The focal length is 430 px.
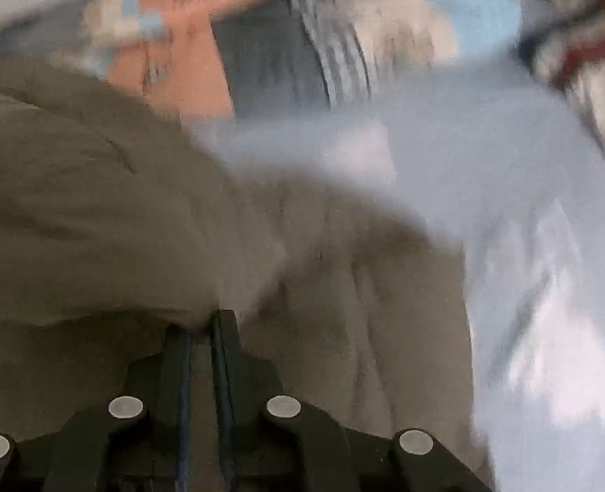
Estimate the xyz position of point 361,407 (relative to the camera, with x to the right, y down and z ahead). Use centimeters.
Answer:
(4.1, 10.0, 25.5)

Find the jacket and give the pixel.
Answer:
(61, 203)

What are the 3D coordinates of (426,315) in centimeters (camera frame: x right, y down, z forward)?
(9.0, 5.0, 29.6)

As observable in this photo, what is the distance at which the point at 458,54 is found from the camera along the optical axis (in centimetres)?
51.4

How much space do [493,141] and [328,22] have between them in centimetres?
25.4

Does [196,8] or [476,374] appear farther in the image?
[196,8]

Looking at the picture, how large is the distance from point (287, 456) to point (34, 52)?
0.631 metres

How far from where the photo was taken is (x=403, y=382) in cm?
27.0

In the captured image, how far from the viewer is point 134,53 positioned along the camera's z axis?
1.659 ft

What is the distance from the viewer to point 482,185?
0.442 metres

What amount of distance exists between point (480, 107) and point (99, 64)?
51.9 cm

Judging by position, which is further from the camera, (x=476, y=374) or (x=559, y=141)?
(x=559, y=141)

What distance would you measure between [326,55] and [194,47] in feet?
0.556

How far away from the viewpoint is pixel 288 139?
505mm

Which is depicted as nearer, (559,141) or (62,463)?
(62,463)

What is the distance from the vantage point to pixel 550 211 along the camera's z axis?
41.2 cm

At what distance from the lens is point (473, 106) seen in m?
0.525

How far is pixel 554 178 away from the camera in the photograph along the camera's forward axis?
441mm
